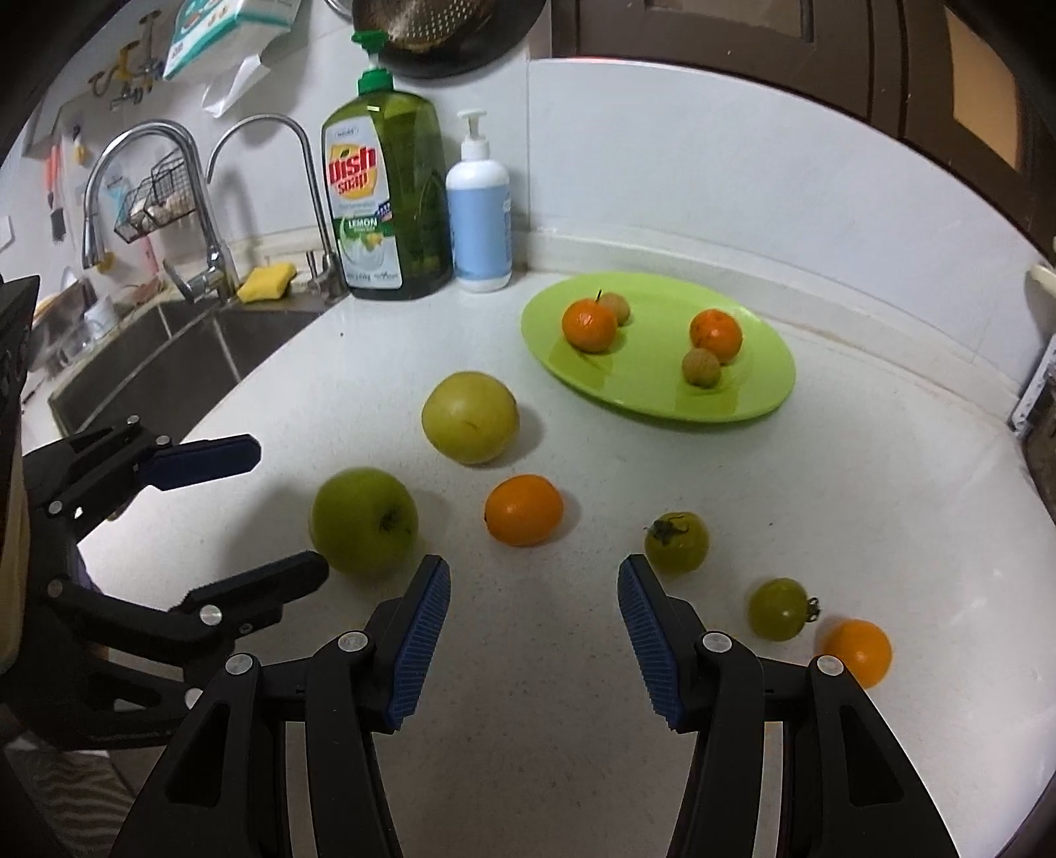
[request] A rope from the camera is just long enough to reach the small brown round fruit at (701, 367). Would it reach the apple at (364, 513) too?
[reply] yes
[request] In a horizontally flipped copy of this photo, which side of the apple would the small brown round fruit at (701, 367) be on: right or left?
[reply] left
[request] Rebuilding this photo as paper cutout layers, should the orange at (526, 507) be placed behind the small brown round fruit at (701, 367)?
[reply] no
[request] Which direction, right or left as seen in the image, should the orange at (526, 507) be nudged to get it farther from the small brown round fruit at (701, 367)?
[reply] left
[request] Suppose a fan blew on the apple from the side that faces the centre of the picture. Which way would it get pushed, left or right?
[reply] left
